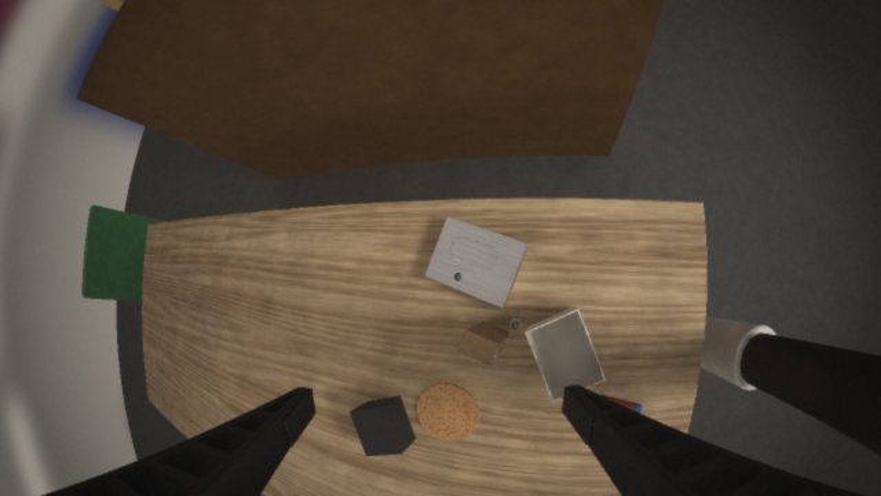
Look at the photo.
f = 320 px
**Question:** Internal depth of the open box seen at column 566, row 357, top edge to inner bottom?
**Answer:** 1.8 inches.

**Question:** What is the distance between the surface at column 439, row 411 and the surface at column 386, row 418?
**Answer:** 3.0 inches.

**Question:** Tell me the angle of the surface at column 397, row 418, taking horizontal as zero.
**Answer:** 89 degrees.

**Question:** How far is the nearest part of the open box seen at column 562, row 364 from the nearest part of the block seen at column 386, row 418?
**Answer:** 8.1 inches.

